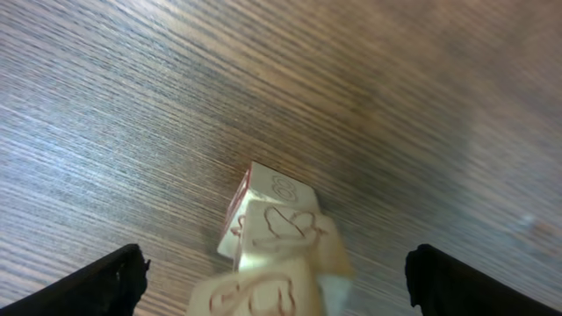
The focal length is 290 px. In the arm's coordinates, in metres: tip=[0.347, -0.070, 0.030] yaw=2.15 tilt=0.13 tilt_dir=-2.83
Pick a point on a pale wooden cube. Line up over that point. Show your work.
Pale wooden cube: at (272, 290)
Spot straight below the gripper: (276, 202)
Offset right in the picture: about -0.002 m
Offset up in the picture: about 0.016 m (measured parallel to the ground, though from here the point appears below the landing spot)
Picture right, in the arm's axes = (cos(yaw), sin(yaw)) = (cos(2.15), sin(2.15)) = (-0.547, 0.837)
Picture up, in the arm's axes = (-sin(yaw), cos(yaw)) = (-0.837, -0.547)
Move = offset right * picture right + offset up * picture up = -0.002 * (-0.547, 0.837) + 0.016 * (-0.837, -0.547) = (-0.012, -0.010) m
New position = tip + move = (0.347, -0.070) + (-0.012, -0.010) = (0.335, -0.080) m
Length of the move = sqrt((-0.012)^2 + (-0.010)^2) = 0.016 m
Lined up before the move (within 0.02 m)? 0.016 < 0.02, so yes
